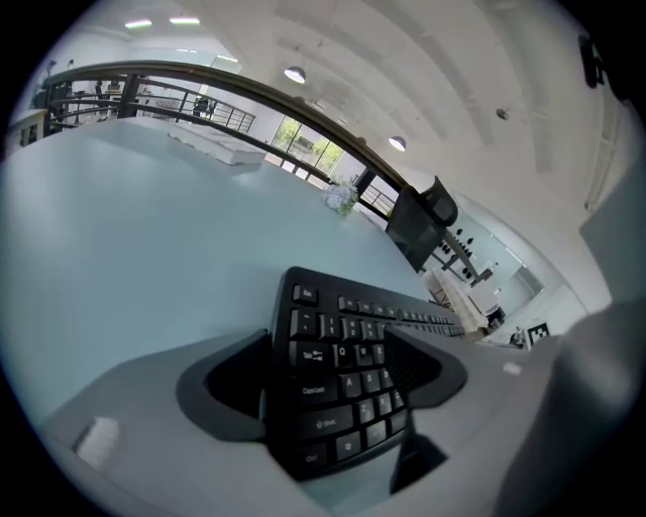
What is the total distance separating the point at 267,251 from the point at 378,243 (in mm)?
371

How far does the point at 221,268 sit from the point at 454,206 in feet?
3.544

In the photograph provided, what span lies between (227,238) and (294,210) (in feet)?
0.547

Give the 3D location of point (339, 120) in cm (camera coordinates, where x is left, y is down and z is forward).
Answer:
(-48.5, -466.8, 416.2)

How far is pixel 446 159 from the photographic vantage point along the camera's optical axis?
2.881 meters

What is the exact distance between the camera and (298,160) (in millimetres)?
612

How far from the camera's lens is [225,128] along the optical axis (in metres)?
0.451

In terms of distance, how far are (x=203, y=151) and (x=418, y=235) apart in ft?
3.263

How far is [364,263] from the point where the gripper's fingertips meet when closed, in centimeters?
19.8

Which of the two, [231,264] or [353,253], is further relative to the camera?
[353,253]

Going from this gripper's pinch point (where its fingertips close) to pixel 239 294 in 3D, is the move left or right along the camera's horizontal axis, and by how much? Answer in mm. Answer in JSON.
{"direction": "left", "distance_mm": 77}

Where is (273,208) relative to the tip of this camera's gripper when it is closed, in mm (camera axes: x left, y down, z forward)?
(98, -136, 136)

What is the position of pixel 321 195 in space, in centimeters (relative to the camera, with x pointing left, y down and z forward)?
(1.4, -21.4, 50.9)

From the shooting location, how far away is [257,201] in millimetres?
235

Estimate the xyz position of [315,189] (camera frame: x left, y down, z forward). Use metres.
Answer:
(0.036, -0.245, 0.523)

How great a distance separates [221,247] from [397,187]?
853 mm

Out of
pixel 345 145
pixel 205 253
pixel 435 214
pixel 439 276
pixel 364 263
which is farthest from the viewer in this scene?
pixel 439 276

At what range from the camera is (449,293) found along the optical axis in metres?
1.034

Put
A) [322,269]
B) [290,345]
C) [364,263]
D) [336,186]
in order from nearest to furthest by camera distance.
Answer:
1. [290,345]
2. [322,269]
3. [364,263]
4. [336,186]

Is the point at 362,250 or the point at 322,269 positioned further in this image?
the point at 362,250

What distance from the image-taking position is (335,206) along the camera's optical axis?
1.428ft

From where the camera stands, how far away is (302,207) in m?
0.321

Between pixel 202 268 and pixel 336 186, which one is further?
pixel 336 186

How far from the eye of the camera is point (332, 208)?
0.443 metres

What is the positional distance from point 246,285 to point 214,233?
7.0 centimetres

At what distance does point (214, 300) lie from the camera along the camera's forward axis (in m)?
0.095

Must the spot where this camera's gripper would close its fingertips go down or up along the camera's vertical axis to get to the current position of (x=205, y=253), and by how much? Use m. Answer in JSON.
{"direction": "up", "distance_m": 0.056}
